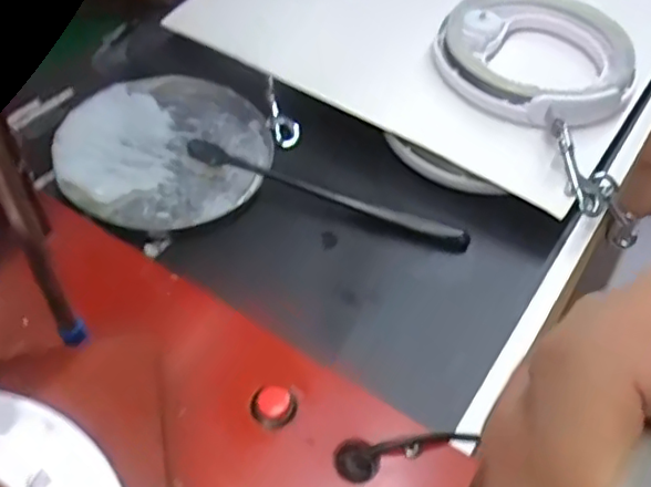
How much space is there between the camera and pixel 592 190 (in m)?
0.39

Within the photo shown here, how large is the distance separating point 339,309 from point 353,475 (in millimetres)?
111

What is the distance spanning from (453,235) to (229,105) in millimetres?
173

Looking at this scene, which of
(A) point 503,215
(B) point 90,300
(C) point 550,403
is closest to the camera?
(C) point 550,403

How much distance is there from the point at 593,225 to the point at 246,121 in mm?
228

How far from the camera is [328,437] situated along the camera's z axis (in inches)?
10.42

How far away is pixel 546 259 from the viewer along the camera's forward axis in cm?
38.8

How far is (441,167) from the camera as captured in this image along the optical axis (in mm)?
405

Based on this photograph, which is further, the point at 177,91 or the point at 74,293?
the point at 177,91

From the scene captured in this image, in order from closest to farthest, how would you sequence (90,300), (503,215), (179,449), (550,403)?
(550,403) < (179,449) < (90,300) < (503,215)

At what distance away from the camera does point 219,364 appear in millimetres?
278

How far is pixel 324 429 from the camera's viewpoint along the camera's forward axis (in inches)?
10.50

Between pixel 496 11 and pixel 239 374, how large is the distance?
1.113 feet

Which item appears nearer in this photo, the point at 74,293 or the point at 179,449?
the point at 179,449

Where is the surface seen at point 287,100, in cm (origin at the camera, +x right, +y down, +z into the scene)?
(-2.5, -9.4, 43.5)

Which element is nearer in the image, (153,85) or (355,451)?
(355,451)

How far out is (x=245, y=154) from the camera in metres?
0.42

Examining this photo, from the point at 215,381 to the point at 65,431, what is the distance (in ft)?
0.21

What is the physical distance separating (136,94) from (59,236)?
156mm

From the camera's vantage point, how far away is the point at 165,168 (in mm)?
408

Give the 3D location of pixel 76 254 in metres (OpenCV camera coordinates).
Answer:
(-0.115, 0.005, 0.308)

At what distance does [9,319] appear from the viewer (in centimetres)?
28.8

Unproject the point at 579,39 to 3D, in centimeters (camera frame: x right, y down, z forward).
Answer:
(17.9, -14.4, 46.9)
